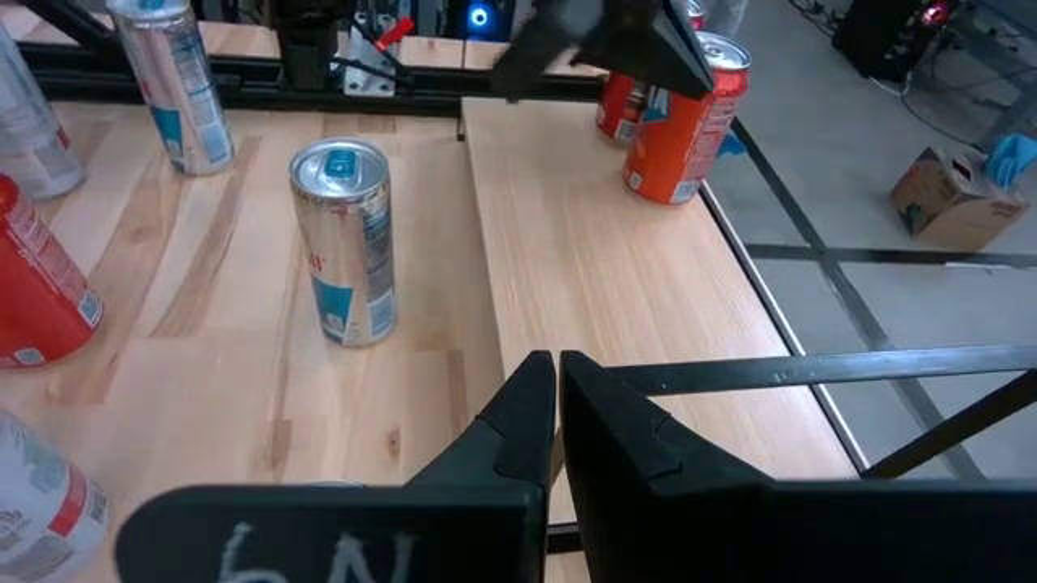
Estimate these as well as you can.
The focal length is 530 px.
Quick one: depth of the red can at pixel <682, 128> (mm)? Roughly 383 millimetres from the viewpoint.
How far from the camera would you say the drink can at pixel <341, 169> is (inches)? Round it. Somewhere near 11 inches.
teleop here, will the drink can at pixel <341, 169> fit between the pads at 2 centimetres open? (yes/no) no
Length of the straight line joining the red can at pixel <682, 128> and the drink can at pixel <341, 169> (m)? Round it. It comes to 0.24 metres.
